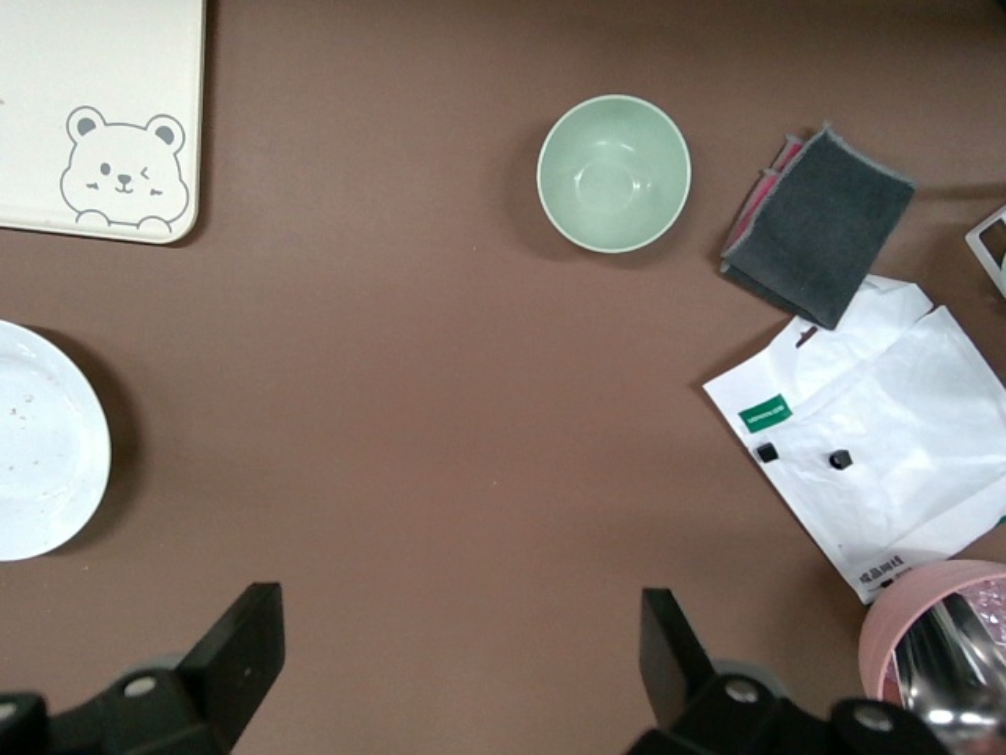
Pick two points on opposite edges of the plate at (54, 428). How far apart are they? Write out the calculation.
Real size ≈ 18.2 cm
Edge pixels: (55, 348), (55, 546)
Size in pixels = 546 − 348 = 198 px
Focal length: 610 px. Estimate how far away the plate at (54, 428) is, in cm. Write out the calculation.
Distance from the camera = focal length × real size ÷ size in pixels = 610 × 18.2 ÷ 198 = 56.1 cm
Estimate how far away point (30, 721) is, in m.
0.097
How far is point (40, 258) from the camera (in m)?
0.551
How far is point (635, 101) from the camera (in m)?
0.470
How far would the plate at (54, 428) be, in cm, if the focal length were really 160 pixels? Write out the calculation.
Distance from the camera = focal length × real size ÷ size in pixels = 160 × 18.2 ÷ 198 = 14.7 cm
